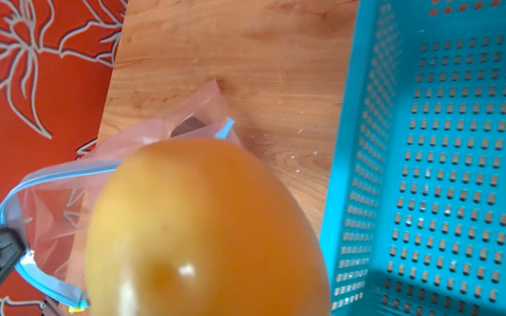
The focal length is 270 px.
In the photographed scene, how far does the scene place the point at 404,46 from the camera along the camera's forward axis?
1.043 feet

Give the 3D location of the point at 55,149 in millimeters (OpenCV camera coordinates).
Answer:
(-420, -18, 507)

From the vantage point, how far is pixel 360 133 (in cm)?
23.8

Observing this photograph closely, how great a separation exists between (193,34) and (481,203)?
431mm

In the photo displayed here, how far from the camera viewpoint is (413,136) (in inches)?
12.01

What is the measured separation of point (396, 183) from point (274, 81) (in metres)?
0.189

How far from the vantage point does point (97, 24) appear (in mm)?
562

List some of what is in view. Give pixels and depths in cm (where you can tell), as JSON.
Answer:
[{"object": "blue zipper", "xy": [47, 280], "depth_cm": 14.0}, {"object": "yellow potato", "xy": [207, 270]}]

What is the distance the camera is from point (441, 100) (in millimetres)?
303

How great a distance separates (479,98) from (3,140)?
0.675m

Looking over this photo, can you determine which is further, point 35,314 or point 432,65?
point 35,314

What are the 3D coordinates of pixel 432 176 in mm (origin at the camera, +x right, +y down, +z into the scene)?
(169, 19, 292)

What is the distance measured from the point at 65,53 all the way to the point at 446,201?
25.72 inches

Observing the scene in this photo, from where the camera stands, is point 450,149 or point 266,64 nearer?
point 450,149

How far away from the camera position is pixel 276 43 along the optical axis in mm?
395

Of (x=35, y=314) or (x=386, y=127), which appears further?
(x=35, y=314)

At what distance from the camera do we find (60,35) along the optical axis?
1.615 feet

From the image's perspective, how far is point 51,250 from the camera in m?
0.138
